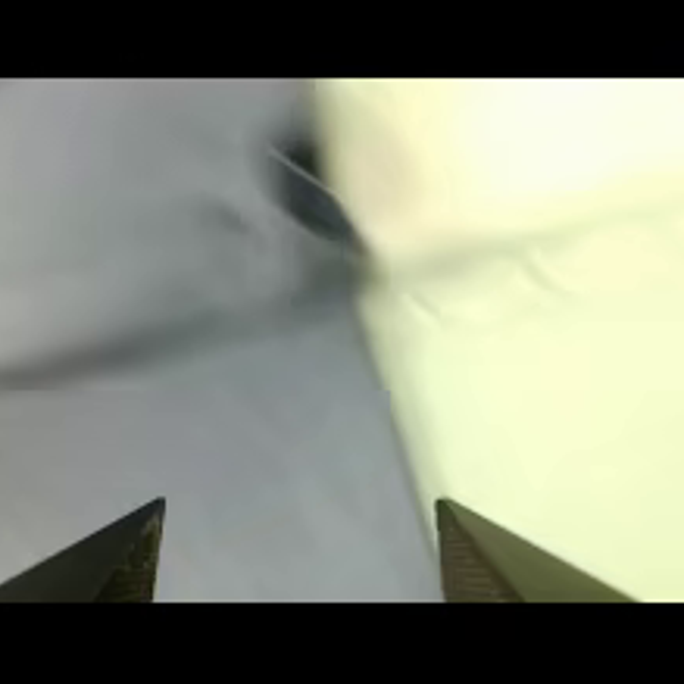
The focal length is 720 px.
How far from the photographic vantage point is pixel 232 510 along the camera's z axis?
1.032ft

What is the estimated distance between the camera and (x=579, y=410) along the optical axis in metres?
0.218

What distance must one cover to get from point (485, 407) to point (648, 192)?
0.079 m

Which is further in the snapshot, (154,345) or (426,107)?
(154,345)

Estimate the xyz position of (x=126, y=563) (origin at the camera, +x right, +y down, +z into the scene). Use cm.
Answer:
(-4.8, 5.0, 15.6)

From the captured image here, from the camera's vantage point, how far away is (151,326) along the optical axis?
11.94 inches

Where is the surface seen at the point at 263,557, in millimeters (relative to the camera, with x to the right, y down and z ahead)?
(-35, 96, 314)

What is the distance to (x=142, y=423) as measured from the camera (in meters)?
0.327

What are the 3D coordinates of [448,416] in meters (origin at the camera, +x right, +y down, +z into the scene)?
(0.036, 0.025, 0.243)

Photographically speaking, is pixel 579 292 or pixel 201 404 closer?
pixel 579 292

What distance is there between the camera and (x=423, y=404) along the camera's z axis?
0.808 ft

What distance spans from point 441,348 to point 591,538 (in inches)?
3.01

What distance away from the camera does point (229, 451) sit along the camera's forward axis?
303mm

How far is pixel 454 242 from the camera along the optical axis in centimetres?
22.2

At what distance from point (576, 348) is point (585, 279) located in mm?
20

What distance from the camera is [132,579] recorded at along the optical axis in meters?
0.161

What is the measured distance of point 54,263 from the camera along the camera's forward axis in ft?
1.057

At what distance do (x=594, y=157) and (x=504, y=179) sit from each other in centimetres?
2.4

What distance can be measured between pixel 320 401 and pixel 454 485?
0.191 feet

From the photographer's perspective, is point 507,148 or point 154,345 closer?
point 507,148

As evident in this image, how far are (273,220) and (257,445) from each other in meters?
0.095
